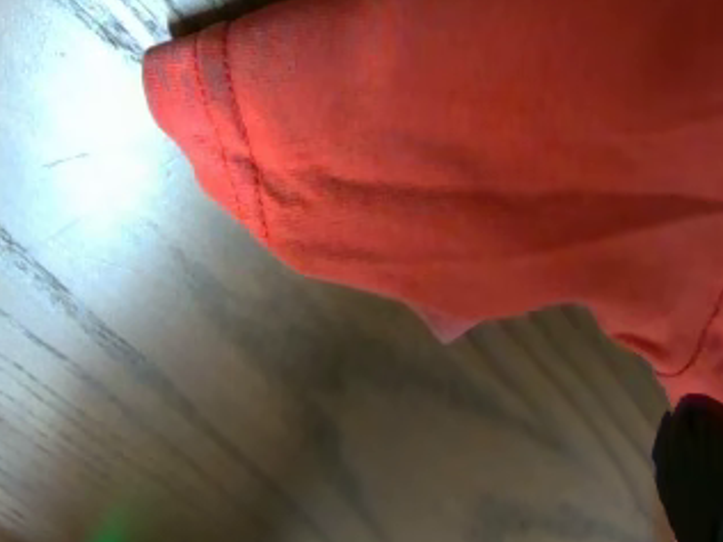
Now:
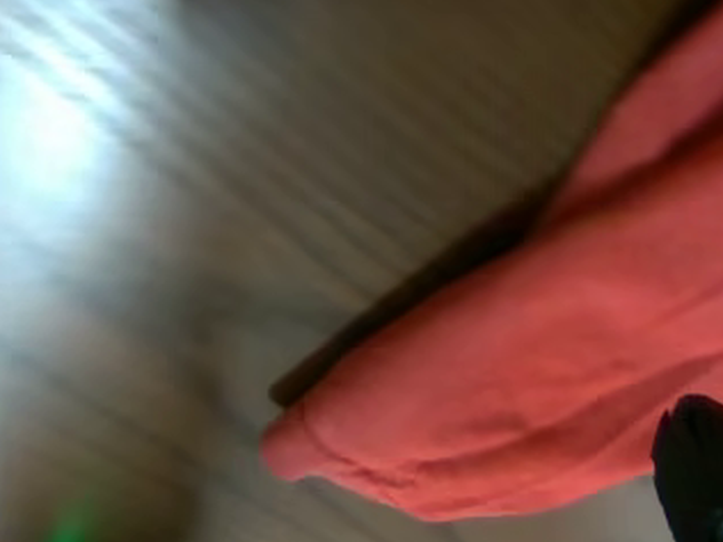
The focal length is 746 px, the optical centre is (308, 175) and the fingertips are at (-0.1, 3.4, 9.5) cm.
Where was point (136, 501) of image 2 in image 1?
[191, 510]
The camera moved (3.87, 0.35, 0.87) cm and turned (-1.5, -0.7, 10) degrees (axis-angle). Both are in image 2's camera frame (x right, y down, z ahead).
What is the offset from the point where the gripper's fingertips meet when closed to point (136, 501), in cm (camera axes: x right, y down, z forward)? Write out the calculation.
Match in image 1: (191, 510)
Lens distortion: small
With the camera's turn undone = (191, 510) rotated by (1.5, 0.7, -10) degrees = (259, 501)
Parallax in x = 259 - 136 = 123 px
Pixels from centre = 259 - 308 = -49 px
Depth = (focal length * move right - pixels from centre * move ahead) / parallax = (746 * 3.87 - (-49) * 0.87) / 123 = (2887.02 - (-42.63)) / 123 = 2929.65 / 123 = 23.8 cm
Right of the camera: about -5.6 cm
Down from the camera: about 10.5 cm
Offset = (right, down, depth) - fingertips = (-5.6, 10.5, 23.8) - (-0.1, 3.4, 9.5) = (-5.5, 7.1, 14.3) cm
Between the fingers? no
